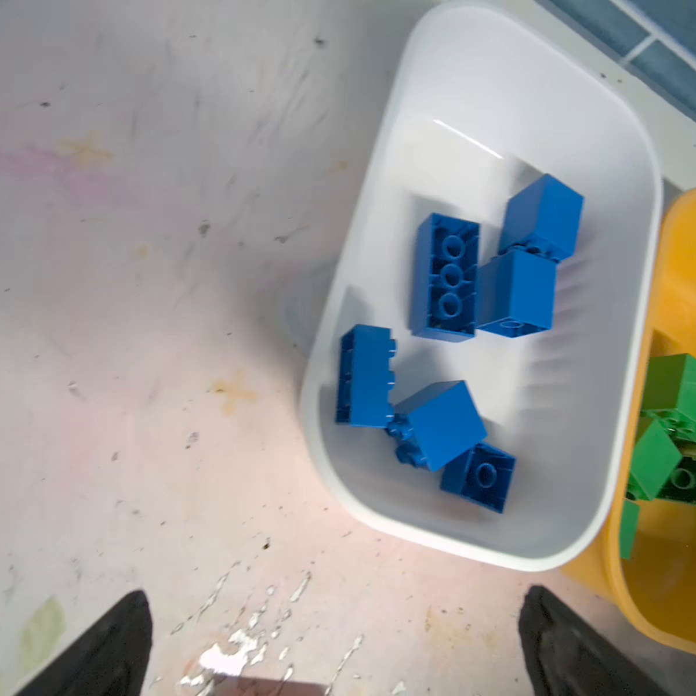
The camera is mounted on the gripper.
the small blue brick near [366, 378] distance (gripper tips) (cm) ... 11.2
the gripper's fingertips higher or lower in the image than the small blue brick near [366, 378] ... lower
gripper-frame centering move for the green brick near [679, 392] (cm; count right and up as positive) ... [22.4, -3.5]
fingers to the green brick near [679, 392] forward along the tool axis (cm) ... 15.6
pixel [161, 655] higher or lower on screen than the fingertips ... lower
